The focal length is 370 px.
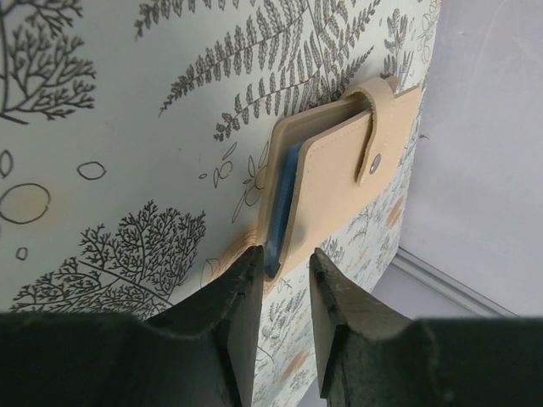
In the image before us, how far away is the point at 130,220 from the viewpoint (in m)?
0.096

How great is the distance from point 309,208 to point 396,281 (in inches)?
21.94

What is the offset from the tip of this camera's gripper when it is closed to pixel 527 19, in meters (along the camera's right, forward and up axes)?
(0.129, 0.035, 0.117)

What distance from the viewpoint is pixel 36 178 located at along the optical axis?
7.1cm

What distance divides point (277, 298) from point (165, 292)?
0.111 m

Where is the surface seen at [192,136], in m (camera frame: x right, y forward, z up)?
(-0.021, 0.098, 0.018)

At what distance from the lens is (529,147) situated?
0.252 meters

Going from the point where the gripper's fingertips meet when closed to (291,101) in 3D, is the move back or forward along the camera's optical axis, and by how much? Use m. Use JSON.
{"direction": "back", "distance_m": 0.022}

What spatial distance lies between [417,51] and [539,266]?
12.33 inches

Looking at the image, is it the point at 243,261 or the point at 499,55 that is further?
the point at 499,55

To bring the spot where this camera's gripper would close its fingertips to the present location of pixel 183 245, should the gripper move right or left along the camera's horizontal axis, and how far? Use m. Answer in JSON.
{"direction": "left", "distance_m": 0.033}

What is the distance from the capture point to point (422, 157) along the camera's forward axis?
0.353m

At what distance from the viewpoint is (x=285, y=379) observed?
0.385 meters

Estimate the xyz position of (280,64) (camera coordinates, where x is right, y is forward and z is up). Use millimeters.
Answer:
(3, 112, 43)

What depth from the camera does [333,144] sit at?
13.2 cm

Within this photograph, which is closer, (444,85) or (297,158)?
(297,158)

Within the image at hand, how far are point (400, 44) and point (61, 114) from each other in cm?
16.6

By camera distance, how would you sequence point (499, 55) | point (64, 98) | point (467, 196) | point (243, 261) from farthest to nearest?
point (467, 196), point (499, 55), point (243, 261), point (64, 98)

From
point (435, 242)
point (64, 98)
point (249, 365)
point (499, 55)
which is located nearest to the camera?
point (64, 98)

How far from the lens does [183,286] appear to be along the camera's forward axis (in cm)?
13.1

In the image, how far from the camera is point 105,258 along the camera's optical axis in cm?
9.5

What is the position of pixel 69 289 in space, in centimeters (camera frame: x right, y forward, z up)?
(-4.9, 9.1, -2.1)

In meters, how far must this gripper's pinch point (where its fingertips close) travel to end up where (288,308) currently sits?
0.117

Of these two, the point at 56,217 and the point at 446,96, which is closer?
the point at 56,217

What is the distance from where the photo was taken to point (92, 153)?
0.078 m

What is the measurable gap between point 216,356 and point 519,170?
1.006ft

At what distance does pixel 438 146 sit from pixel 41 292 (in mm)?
320
